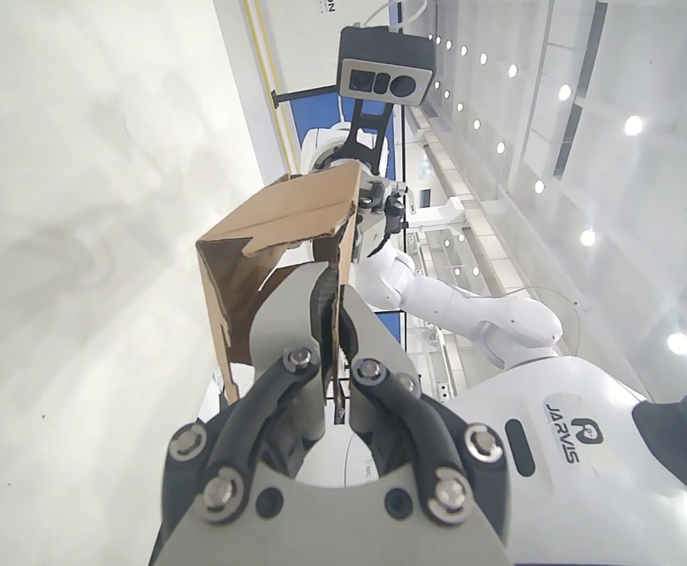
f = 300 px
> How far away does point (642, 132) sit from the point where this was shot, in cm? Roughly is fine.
321
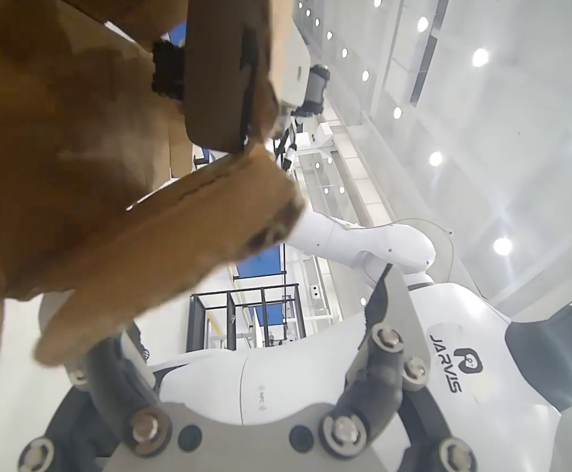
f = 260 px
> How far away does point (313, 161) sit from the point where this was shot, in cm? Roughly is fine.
670
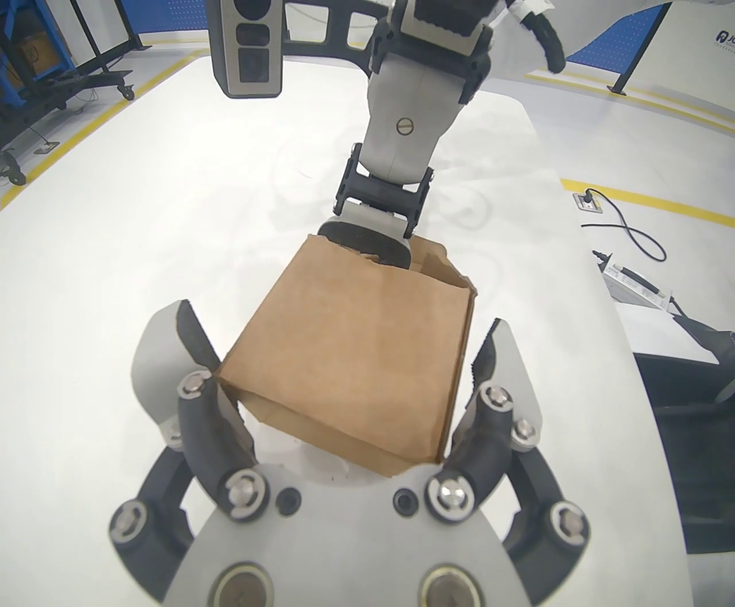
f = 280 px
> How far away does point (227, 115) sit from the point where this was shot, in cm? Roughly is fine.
36
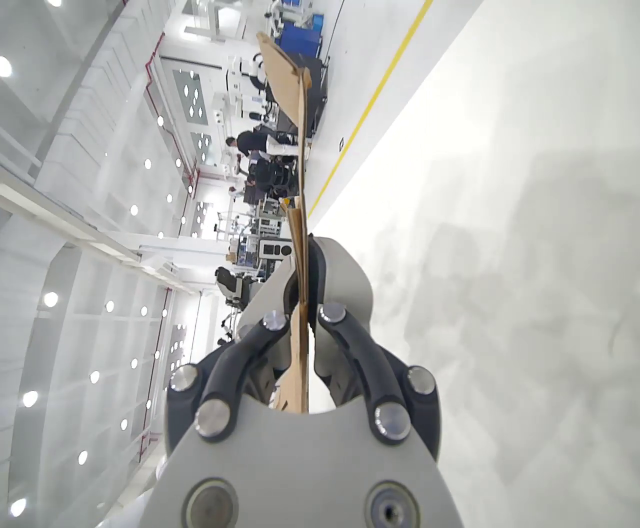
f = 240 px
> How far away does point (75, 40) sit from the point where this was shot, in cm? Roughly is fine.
344
